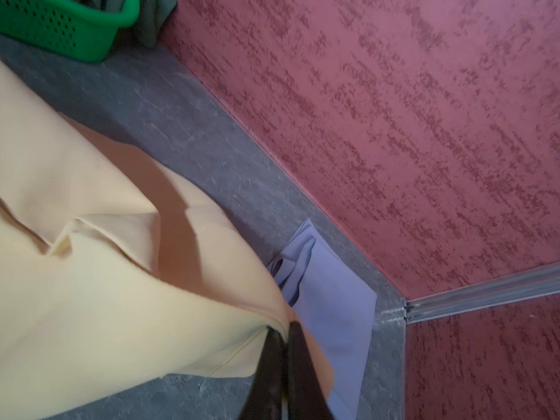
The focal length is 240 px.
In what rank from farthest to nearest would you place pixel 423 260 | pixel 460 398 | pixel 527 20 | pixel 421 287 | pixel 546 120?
1. pixel 421 287
2. pixel 423 260
3. pixel 460 398
4. pixel 546 120
5. pixel 527 20

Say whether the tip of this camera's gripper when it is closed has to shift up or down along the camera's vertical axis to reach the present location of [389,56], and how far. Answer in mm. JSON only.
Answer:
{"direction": "up", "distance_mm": 268}

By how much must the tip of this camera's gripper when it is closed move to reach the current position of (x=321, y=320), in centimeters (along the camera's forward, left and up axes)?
(26.0, -6.1, -10.5)

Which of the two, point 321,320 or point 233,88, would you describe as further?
point 233,88

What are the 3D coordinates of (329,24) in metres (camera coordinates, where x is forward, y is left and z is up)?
(0.366, -0.078, 0.273)

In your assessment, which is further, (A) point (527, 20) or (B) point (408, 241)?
(B) point (408, 241)

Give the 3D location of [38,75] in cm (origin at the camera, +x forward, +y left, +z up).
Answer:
(31.0, 32.3, 16.8)

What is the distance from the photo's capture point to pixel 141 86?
40.2cm

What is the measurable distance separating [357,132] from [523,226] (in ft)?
1.071

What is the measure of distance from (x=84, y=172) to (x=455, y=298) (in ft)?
2.218

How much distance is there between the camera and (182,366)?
0.121 meters

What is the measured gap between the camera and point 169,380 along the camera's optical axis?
0.822 ft

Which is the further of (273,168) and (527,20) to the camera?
(273,168)

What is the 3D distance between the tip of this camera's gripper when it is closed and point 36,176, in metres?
0.182

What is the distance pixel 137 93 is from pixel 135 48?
0.373ft

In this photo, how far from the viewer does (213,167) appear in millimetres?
414

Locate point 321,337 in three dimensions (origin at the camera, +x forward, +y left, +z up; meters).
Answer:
(0.344, -0.060, -0.172)

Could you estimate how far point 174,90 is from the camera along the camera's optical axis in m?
0.442

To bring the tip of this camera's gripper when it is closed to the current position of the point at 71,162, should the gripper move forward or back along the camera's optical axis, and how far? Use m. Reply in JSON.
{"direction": "forward", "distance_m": 0.063}

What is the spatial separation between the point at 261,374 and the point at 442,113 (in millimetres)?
438

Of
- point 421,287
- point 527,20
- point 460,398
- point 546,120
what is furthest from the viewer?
point 421,287

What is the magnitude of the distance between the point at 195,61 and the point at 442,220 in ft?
1.952

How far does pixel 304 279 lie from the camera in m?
0.368

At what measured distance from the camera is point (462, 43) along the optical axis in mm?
317

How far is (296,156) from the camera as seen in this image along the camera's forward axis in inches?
20.52

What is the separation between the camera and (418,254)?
52.6 centimetres

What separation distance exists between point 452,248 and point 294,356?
53.9 centimetres
